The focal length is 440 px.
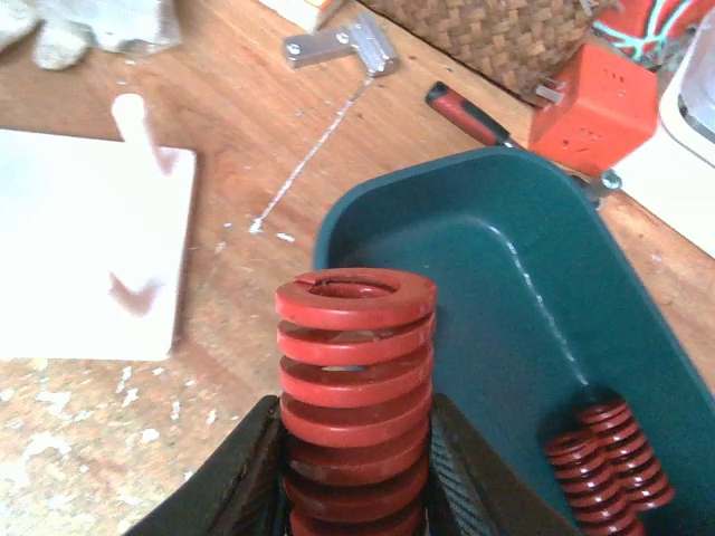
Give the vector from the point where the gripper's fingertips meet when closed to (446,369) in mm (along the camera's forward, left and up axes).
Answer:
(157, -53, -27)

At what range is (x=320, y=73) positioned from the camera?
314 mm

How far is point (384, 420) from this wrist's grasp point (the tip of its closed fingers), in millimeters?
27

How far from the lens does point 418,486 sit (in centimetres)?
7.7

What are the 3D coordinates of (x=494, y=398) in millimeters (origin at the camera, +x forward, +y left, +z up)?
(253, -82, -77)

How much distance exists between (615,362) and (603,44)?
0.335 metres

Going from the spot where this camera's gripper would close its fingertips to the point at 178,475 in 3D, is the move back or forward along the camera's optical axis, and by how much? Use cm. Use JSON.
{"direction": "forward", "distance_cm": 11.2}

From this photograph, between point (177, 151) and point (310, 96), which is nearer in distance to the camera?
point (177, 151)

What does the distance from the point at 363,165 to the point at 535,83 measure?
0.145 metres

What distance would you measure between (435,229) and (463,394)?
0.338 feet

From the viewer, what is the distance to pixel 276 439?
3.01 inches

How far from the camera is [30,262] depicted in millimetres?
213

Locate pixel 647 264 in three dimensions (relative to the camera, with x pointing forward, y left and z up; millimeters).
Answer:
(319, -218, 1)

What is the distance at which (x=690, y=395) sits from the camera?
0.218m

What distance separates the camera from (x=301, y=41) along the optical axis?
309 mm

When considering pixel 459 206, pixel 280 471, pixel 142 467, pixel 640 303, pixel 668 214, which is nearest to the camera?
pixel 280 471

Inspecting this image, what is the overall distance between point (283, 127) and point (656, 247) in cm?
29.1

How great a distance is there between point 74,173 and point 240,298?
0.368 ft

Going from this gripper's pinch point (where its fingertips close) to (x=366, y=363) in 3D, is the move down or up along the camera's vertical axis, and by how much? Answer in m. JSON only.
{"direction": "up", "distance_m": 0.018}

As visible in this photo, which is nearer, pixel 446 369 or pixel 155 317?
pixel 155 317

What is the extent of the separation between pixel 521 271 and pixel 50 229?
0.275 metres

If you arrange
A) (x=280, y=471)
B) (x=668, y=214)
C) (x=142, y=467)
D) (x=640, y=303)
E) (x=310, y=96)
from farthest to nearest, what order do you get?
(x=668, y=214) → (x=310, y=96) → (x=640, y=303) → (x=142, y=467) → (x=280, y=471)

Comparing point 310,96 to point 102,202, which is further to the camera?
point 310,96

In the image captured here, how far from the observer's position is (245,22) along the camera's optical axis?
1.031 ft

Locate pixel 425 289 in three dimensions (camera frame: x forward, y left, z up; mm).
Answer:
(77, -13, -4)

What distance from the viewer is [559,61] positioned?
301mm

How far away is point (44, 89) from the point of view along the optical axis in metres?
0.262
